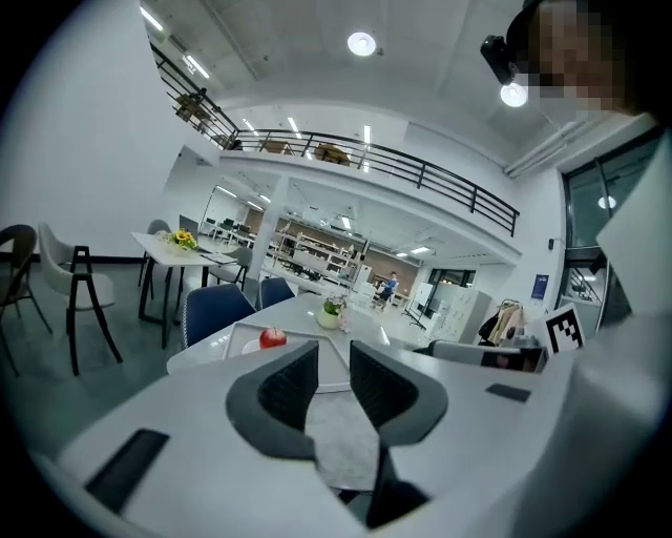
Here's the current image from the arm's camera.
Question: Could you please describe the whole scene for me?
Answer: This is a wide, fisheye view of a bright, high-ceilinged indoor space with white walls and a railed upper level. Tables and chairs stand in the foreground, with a work area and shelves further back. A dark two-fingered gripper is at the front, and part of a person with a blurred face is at the upper right.

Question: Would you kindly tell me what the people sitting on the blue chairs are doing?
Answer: Nobody is sitting on the blue chairs.

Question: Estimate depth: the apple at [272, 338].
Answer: ~0.41 m.

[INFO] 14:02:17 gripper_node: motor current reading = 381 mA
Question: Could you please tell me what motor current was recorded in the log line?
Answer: The recorded motor current was 381 mA.

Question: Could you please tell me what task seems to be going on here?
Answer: A gripper seems to be reaching over a table, perhaps to pick something up.

